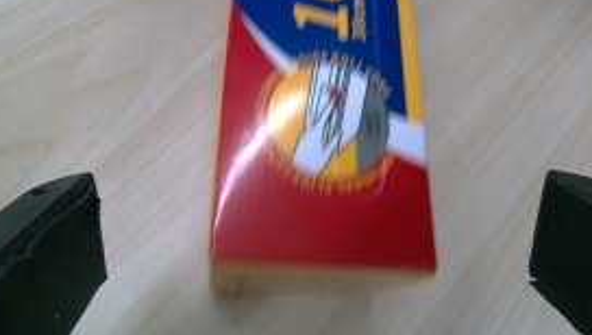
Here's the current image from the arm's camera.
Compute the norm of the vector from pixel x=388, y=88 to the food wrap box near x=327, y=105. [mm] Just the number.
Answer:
20
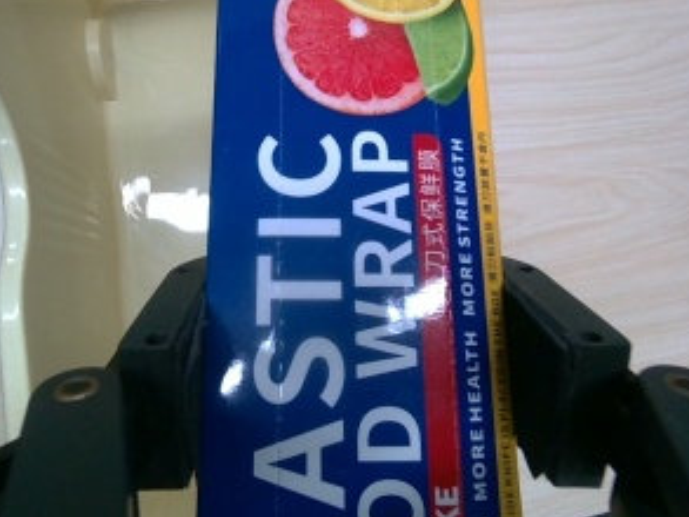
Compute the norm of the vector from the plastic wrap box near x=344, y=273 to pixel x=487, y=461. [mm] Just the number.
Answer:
39
